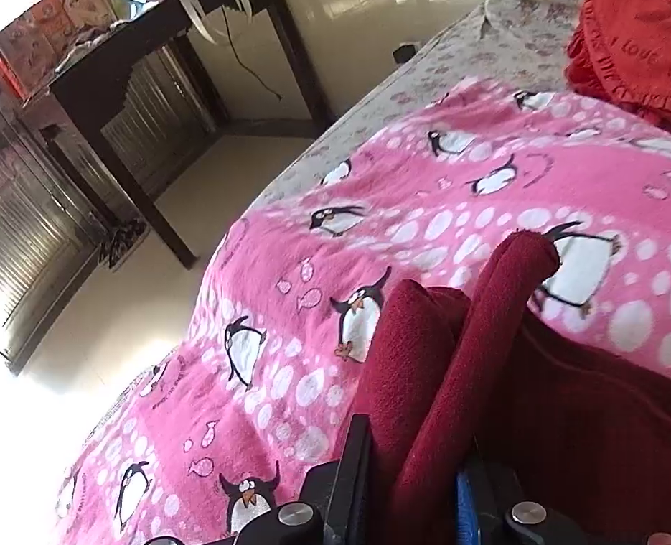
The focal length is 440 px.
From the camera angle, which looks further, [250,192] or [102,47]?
[250,192]

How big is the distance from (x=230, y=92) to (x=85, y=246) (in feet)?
3.377

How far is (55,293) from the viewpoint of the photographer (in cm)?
188.1

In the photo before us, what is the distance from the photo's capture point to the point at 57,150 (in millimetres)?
1618

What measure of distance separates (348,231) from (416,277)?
8.9cm

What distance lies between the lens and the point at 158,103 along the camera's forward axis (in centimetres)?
204.0

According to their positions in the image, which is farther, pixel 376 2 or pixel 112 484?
pixel 376 2

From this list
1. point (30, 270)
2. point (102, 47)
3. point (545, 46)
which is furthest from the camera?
point (30, 270)

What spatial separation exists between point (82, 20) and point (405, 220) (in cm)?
178.0

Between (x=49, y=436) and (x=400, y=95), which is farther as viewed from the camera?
(x=49, y=436)

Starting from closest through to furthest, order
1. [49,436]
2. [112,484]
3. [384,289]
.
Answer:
1. [384,289]
2. [112,484]
3. [49,436]

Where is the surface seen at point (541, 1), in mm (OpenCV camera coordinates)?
(311, -456, 567)

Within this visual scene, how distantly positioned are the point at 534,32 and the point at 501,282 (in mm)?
673

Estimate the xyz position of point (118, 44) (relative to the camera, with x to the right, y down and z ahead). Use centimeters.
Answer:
(-64.1, -65.8, 104.6)

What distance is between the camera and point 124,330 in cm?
145.3

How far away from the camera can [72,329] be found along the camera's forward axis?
64.82 inches

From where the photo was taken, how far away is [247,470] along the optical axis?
0.807 feet

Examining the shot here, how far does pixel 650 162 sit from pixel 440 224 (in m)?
0.143

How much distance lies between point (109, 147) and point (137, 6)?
0.486 meters

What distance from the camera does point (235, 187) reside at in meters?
1.752

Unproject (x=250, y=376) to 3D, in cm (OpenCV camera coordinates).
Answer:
(-6.2, 7.3, 30.7)

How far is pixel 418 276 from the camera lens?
256mm

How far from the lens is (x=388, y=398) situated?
0.111m
